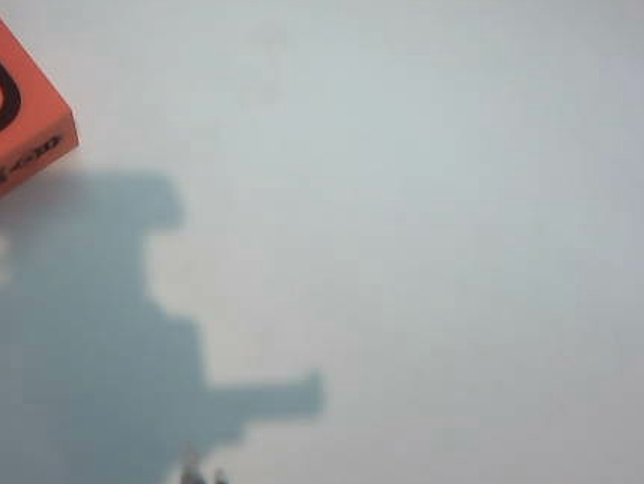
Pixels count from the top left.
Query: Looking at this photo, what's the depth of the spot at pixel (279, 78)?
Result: 35.3 centimetres
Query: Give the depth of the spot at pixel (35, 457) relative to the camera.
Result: 29.2 centimetres
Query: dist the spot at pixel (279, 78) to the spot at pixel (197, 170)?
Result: 6.7 centimetres
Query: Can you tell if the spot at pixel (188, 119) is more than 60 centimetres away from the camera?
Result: no
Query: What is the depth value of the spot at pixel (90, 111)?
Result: 32.1 centimetres
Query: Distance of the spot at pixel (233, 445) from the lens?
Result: 31.9 centimetres
